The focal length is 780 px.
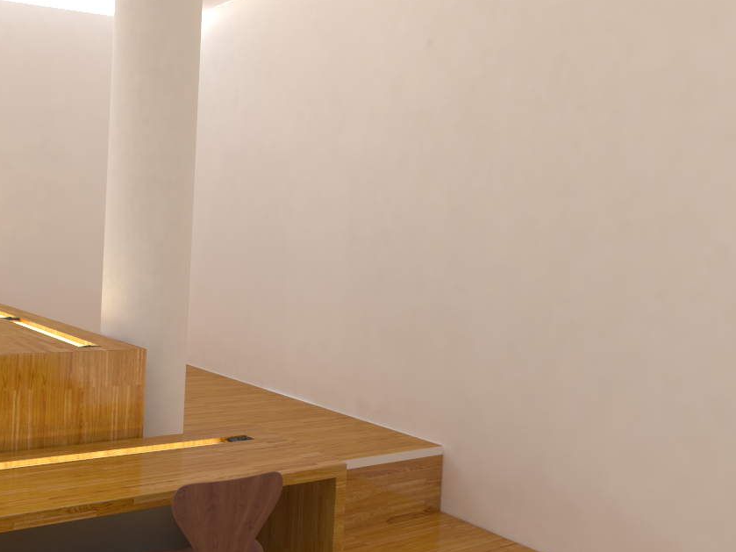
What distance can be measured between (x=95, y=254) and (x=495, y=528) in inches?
173

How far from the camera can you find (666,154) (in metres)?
3.38

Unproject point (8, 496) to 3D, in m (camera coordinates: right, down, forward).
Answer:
(-1.15, 0.70, 2.51)

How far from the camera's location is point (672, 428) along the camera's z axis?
131 inches

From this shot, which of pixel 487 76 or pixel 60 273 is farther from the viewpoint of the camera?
pixel 60 273

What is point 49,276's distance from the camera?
21.8 feet

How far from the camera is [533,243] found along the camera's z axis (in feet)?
13.0

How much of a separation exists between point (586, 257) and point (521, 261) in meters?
0.41

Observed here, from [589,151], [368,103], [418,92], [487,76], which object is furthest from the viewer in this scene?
[368,103]

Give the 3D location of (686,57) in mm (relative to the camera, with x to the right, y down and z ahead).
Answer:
(1370, -940, 3312)

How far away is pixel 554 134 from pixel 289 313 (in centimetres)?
266

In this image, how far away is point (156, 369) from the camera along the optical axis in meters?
3.86

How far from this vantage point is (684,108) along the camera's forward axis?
10.9 feet

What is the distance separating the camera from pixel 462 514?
14.2ft

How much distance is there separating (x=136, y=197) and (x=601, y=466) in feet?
8.40

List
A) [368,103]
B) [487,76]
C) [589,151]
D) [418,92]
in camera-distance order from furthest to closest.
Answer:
1. [368,103]
2. [418,92]
3. [487,76]
4. [589,151]

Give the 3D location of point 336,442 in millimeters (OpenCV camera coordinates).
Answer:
(-178, 943, 4409)

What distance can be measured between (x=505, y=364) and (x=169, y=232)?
6.08ft

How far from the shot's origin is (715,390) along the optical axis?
3.17m

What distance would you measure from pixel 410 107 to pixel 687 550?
289cm

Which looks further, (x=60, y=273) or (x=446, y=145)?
(x=60, y=273)

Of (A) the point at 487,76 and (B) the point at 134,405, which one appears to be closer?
(B) the point at 134,405

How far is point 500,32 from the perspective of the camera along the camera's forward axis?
13.7 ft
